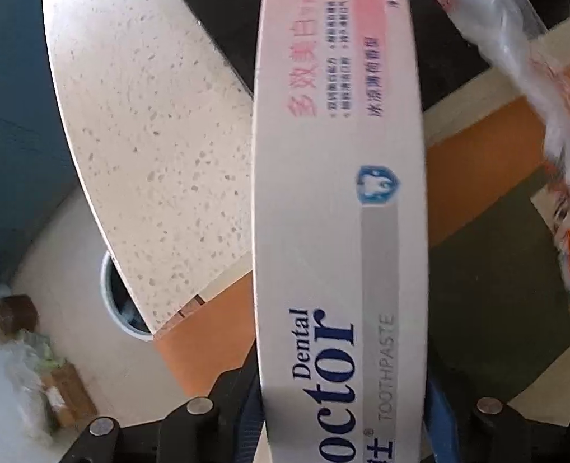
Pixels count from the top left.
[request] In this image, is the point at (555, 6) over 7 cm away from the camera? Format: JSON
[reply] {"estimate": true}
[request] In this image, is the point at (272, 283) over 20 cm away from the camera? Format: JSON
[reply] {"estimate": false}
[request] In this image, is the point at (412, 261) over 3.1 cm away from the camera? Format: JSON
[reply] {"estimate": true}
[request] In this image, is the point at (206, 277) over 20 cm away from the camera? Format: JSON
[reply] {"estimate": false}
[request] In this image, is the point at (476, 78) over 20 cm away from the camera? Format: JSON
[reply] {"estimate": false}
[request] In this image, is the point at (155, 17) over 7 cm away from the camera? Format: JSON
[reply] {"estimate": true}
